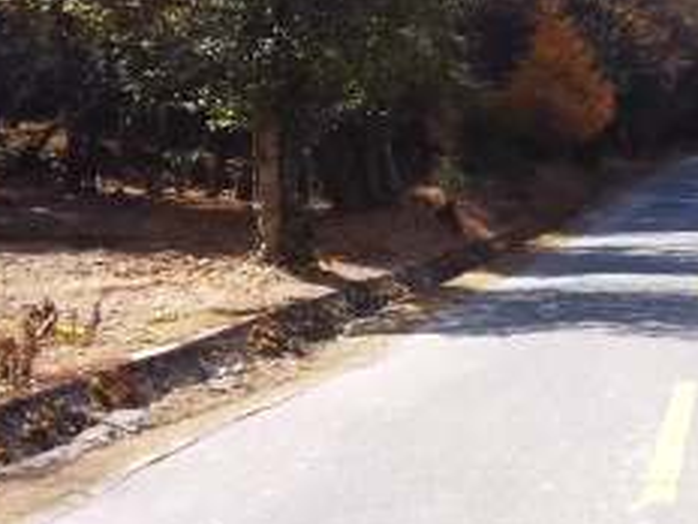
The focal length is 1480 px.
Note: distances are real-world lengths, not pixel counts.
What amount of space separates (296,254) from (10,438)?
10118 millimetres

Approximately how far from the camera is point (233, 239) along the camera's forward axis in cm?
2360

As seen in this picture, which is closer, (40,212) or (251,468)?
(251,468)

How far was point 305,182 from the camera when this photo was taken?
1036 inches

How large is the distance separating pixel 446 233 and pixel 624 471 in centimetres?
1981

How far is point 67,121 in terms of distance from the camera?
2991 cm

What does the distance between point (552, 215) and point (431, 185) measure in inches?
164

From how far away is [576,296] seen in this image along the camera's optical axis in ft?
58.9

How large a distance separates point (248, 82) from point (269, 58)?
422mm

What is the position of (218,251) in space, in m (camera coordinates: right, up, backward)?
(-1.84, 0.17, -21.93)

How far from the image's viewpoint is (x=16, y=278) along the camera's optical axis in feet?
59.7

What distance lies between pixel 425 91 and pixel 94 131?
686 cm

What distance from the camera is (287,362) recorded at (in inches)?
542

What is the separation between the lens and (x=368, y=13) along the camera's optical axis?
18.3 m

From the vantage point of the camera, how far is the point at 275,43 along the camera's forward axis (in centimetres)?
1810

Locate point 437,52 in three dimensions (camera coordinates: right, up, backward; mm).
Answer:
(1329, 3164, -22370)

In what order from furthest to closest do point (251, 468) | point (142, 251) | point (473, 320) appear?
point (142, 251) → point (473, 320) → point (251, 468)

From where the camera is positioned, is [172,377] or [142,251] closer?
[172,377]

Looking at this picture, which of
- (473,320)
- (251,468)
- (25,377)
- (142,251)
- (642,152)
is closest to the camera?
(251,468)

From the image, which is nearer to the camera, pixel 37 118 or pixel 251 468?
pixel 251 468

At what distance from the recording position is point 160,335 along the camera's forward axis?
13.8 metres

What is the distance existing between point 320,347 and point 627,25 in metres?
41.1

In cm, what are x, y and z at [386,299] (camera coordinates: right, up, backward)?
(49, -48, -1919)
